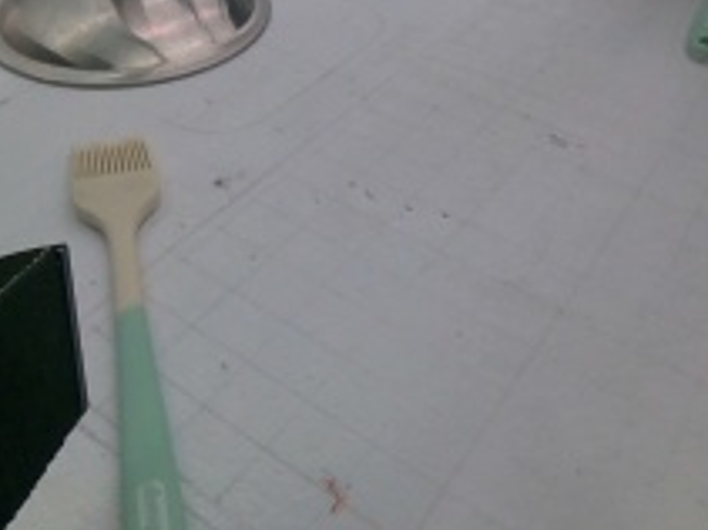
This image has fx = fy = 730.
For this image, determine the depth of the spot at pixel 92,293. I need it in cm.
about 24.4 centimetres
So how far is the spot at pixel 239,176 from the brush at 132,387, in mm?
about 106 millimetres
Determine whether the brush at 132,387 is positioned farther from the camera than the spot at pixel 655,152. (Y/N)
N
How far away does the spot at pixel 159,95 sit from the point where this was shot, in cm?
about 33.0 centimetres
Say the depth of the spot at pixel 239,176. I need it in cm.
about 29.1 centimetres
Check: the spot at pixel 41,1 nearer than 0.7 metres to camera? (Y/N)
Y
